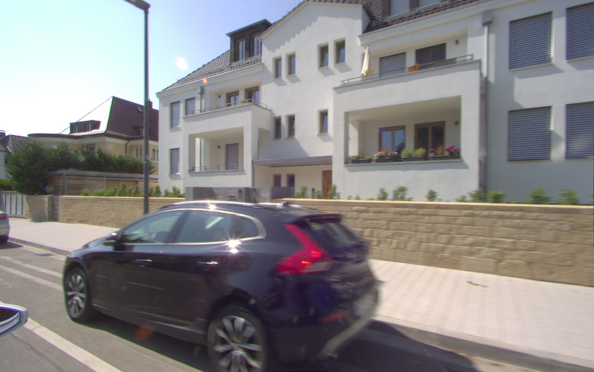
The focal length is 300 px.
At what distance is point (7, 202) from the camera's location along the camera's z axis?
2081 cm

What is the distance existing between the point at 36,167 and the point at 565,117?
81.2ft

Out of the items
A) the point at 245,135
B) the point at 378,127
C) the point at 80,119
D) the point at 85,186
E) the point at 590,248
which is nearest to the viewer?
the point at 590,248

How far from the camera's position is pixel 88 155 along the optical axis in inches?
794

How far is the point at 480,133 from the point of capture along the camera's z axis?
10.8 m

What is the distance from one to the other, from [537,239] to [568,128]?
681 centimetres

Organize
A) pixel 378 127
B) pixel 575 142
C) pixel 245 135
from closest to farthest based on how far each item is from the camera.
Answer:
pixel 575 142, pixel 378 127, pixel 245 135

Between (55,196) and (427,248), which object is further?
(55,196)

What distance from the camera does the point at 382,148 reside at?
1340 centimetres

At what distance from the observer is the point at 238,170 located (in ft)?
58.9

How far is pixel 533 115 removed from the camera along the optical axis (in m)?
10.1

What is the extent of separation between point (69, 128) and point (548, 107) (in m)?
42.6

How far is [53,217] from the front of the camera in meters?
16.5

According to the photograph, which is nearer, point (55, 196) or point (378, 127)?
point (378, 127)

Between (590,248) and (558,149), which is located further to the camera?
(558,149)

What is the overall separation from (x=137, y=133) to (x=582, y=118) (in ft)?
122

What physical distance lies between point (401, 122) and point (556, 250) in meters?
8.52

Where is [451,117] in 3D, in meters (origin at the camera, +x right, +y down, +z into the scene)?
(5.99, -2.75, 11.79)

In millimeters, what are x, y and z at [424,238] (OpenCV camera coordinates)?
(2619, 930, 6242)

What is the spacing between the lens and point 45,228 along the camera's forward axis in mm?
12147

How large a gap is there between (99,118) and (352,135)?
3200 cm

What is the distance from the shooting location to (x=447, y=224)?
605 centimetres

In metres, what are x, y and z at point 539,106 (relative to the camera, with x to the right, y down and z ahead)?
(7.94, -2.69, 9.96)
